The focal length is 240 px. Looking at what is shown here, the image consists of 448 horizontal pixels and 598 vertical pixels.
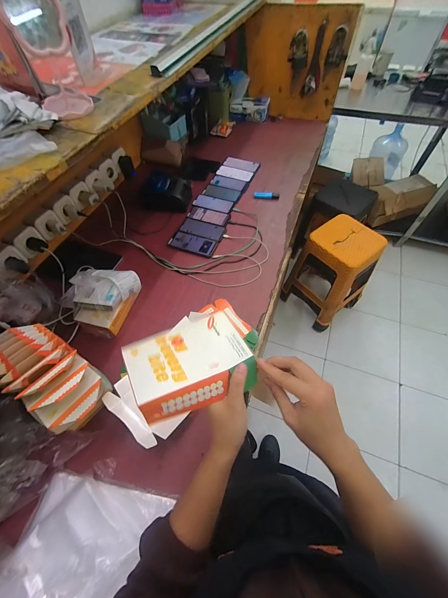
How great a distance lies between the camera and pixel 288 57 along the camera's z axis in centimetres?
122.9

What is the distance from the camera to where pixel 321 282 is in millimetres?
1714

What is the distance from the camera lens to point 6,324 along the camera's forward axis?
59.3 cm

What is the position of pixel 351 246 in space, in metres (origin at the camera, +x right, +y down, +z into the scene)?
(0.631, -0.261, 1.211)

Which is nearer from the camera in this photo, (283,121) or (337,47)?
(337,47)

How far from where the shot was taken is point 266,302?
75.3 centimetres

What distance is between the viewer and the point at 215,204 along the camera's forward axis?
1.016 meters

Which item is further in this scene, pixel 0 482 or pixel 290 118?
pixel 290 118

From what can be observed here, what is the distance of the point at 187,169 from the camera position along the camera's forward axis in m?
1.210

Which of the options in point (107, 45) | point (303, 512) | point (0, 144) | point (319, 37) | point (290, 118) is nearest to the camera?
point (303, 512)

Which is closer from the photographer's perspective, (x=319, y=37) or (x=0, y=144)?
(x=0, y=144)

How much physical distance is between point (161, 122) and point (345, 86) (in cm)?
126.3

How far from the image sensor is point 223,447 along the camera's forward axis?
283 millimetres

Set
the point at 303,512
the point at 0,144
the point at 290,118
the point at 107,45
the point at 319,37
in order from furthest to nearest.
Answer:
the point at 290,118 > the point at 319,37 > the point at 107,45 > the point at 0,144 > the point at 303,512

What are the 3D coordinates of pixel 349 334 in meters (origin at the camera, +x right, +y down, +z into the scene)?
(0.811, 0.232, 1.583)

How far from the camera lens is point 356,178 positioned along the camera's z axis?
2041 millimetres

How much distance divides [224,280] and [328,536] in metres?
0.623

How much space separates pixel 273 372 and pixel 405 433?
5.014 ft

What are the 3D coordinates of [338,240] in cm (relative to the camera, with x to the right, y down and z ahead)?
(57.7, -29.2, 123.1)

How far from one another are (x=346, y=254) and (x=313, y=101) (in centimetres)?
88.4

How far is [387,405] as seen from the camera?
1413 mm

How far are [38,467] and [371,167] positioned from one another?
2620mm

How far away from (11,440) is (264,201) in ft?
3.564
